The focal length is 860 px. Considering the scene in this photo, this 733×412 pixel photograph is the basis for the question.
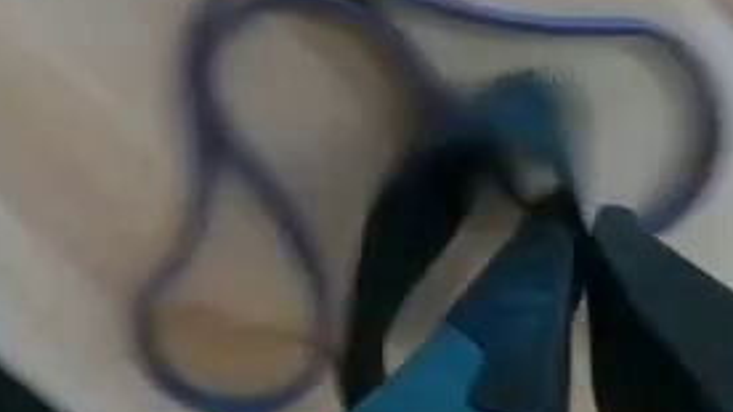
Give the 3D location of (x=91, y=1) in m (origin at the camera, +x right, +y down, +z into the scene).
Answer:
(-0.036, -0.028, 0.121)

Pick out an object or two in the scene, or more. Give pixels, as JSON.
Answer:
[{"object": "dark purple band", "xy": [630, 30]}]

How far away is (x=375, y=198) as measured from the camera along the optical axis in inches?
5.08

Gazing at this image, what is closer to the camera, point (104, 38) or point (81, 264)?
point (104, 38)

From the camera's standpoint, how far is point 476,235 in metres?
0.13

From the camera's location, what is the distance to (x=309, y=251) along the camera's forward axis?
0.14 metres

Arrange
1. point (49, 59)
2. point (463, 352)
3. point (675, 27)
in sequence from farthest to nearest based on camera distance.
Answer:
point (49, 59) > point (675, 27) > point (463, 352)

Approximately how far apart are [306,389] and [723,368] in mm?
98

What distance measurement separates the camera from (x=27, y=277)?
0.15 metres

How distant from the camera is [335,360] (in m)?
0.15

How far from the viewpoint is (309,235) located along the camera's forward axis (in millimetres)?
136

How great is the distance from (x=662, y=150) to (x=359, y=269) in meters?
0.05

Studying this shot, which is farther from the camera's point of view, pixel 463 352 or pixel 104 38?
pixel 104 38

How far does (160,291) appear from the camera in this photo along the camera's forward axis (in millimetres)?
147

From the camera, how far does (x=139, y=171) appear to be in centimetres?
13.5

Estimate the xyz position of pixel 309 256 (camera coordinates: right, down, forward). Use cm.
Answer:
(-0.8, 0.7, 13.8)

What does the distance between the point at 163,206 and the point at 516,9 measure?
0.204 ft
